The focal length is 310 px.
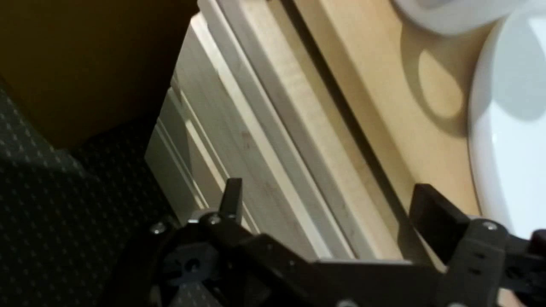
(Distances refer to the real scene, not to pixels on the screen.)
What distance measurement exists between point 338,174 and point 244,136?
0.096 m

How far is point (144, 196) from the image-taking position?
77.9 centimetres

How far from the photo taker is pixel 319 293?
0.073 meters

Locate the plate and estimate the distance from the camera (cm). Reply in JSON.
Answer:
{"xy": [486, 170], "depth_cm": 22.0}

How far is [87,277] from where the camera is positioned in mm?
700

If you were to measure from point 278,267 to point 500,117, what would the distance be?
8.62 inches

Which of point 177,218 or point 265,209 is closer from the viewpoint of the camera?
point 265,209

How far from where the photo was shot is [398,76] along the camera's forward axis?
0.695ft

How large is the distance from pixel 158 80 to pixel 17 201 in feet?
1.418

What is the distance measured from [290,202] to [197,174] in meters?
0.210

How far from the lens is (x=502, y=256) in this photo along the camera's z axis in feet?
0.306

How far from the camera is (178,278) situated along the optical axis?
0.370 ft

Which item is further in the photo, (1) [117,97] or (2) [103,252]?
(2) [103,252]

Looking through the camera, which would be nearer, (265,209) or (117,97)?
(265,209)

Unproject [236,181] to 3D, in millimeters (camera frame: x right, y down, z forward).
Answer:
(-18, 13, 149)

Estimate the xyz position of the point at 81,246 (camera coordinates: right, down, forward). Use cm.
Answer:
(-43.4, 20.6, 70.8)

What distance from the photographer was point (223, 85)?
0.240 metres

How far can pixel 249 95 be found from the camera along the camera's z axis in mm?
218

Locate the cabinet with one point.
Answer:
(383, 94)

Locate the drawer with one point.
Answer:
(322, 128)
